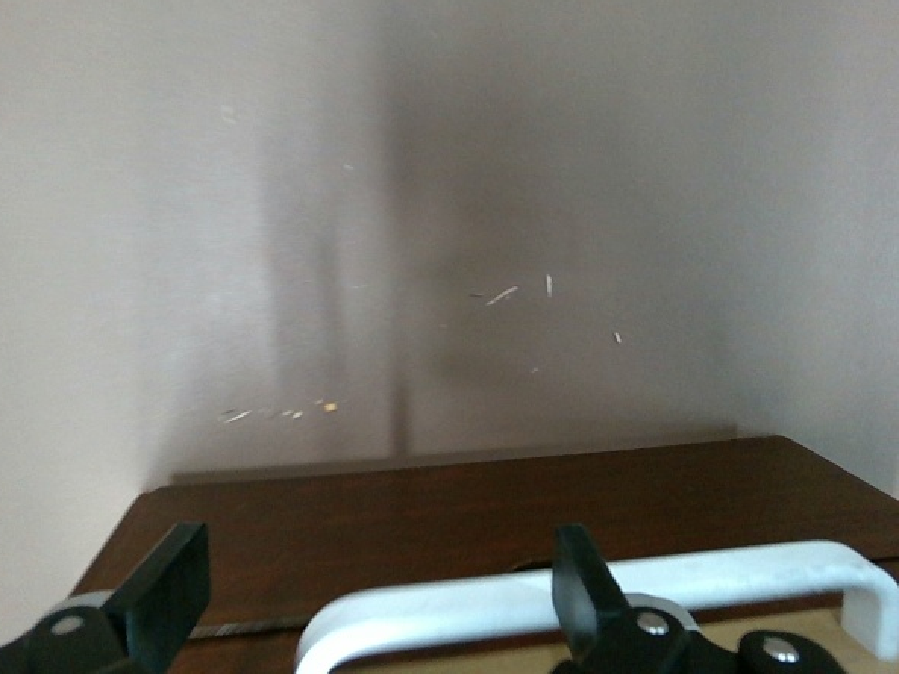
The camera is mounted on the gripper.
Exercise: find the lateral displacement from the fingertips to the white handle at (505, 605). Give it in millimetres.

right by 33 millimetres

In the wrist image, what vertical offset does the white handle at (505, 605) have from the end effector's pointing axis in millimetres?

down by 10 millimetres

